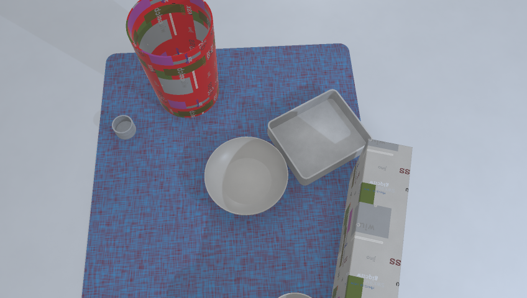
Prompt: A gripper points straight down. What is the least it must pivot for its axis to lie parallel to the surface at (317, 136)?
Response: Approx. 90°

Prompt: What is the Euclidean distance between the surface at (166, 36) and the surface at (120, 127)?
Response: Approx. 158 mm

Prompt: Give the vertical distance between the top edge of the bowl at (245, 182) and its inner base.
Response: Approx. 25 mm

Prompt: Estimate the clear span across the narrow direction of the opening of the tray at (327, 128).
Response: Approx. 104 mm

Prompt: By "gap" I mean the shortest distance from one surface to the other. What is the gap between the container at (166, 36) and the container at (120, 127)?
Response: Approx. 52 mm

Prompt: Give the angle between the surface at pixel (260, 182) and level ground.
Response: Approx. 0°

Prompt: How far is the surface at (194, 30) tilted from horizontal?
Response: Approx. 88°

